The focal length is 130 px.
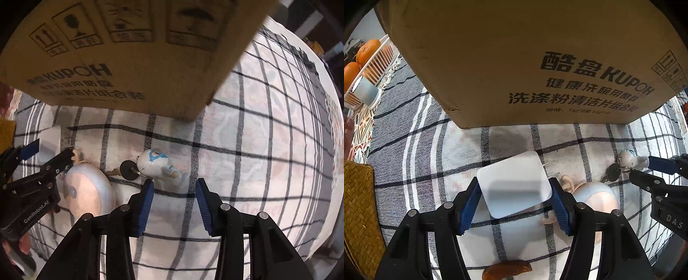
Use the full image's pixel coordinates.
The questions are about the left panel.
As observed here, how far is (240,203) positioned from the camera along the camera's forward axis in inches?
5.46

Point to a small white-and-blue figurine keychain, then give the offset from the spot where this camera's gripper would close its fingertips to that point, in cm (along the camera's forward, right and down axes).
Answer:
(159, 166), offset (-1.8, -1.3, -2.1)

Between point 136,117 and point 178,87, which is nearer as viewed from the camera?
point 178,87

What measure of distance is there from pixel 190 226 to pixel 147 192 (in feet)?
0.260

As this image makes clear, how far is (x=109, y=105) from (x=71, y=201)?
0.110 metres

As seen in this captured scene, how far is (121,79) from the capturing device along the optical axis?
0.221 feet

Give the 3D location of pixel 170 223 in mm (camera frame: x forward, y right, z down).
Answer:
(134, -4, 85)

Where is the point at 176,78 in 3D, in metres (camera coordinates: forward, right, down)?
(0.060, 0.001, -0.035)

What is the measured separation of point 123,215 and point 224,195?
0.377ft

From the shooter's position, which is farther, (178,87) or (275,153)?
(275,153)

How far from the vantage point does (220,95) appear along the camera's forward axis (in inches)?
5.83

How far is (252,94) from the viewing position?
0.151 meters

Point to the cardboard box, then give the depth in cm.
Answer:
(129, 53), 4.4 cm

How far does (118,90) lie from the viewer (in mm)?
82

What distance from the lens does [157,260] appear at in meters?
0.128

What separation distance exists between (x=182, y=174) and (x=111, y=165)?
0.080 meters

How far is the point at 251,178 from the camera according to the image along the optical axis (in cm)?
14.2

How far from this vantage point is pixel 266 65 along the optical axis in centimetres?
16.0

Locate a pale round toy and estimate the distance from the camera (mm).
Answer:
(86, 192), 102 mm

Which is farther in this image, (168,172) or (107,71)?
(168,172)
